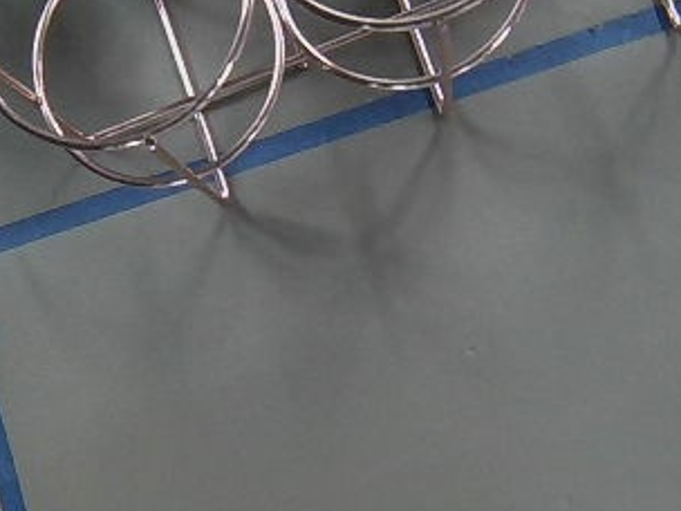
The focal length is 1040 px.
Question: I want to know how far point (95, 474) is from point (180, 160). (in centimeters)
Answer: 12.8 centimeters

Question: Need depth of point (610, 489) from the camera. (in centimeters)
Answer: 38.0 centimeters

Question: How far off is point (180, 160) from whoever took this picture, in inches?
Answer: 16.1 inches

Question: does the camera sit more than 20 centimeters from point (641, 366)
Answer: yes

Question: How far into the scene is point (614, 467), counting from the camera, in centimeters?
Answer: 38.1 centimeters

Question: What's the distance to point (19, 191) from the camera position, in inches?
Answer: 16.4 inches

